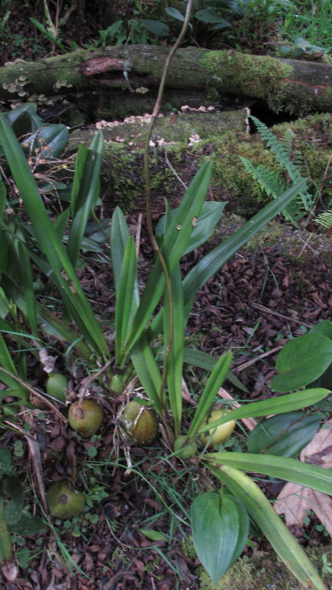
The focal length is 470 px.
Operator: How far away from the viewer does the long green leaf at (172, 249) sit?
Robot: Roughly 91 centimetres.
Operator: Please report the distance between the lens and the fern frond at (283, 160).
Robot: Roughly 151 centimetres.
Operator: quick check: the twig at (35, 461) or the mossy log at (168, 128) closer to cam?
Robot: The twig.
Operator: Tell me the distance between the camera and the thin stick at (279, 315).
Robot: Roughly 135 centimetres.
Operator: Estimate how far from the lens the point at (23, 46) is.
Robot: Roughly 176 centimetres.
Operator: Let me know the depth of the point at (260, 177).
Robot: Roughly 146 centimetres.
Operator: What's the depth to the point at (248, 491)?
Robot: Roughly 90 centimetres.
